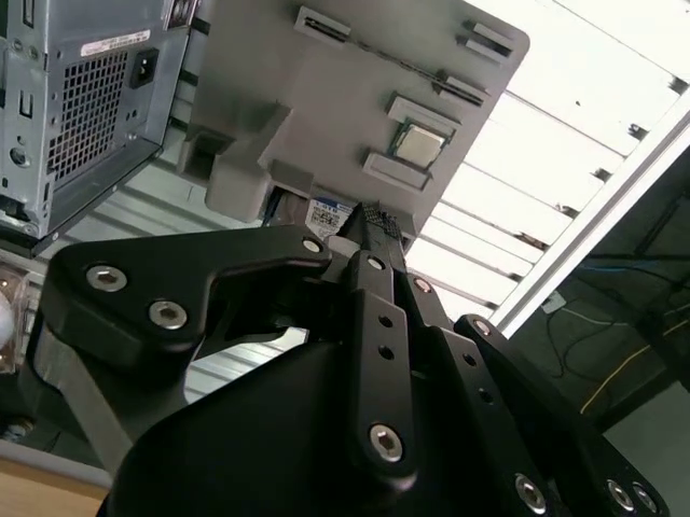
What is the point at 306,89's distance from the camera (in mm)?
329

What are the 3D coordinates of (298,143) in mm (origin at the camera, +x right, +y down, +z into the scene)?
(-37, -93, 351)

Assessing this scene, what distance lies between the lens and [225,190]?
0.225m

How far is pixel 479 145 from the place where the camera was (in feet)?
1.160

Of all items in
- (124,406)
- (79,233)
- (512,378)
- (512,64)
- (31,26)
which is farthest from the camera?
(79,233)

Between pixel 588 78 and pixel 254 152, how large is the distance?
261 mm

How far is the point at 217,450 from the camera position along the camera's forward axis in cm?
5.8

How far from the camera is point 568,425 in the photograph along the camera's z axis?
0.091 metres

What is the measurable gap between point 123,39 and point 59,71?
0.053m

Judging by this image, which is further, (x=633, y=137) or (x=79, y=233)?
(x=79, y=233)

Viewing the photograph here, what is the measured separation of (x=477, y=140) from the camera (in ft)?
1.153

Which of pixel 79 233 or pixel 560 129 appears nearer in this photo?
pixel 560 129

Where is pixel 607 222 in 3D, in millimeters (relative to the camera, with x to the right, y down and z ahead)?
(239, -31, 383)

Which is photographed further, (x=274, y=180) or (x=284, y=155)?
(x=284, y=155)

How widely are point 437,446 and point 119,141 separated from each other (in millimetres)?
313

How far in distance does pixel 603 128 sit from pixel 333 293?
1.092ft

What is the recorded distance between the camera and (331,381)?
80mm

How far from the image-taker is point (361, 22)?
302 millimetres

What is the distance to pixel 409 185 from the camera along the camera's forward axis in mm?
354

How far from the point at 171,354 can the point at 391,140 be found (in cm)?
30.6

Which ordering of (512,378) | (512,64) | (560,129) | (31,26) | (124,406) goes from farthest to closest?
1. (560,129)
2. (512,64)
3. (31,26)
4. (512,378)
5. (124,406)

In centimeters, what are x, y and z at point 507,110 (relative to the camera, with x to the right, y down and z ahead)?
(13.0, -11.6, 33.8)

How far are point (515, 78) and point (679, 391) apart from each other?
174.5 centimetres
